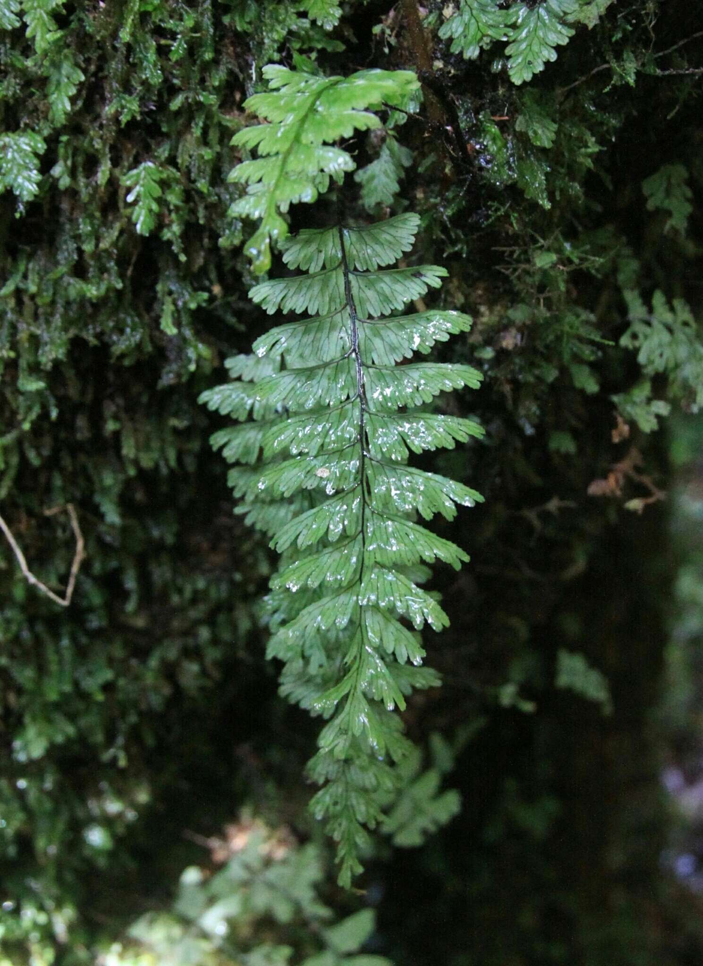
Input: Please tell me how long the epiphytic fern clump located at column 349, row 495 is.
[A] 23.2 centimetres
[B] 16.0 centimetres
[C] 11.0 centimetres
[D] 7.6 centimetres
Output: B
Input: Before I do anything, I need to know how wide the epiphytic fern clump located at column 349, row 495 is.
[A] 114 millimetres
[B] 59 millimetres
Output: B
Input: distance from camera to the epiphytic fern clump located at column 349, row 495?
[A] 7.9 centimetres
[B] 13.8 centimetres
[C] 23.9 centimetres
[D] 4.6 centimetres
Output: C
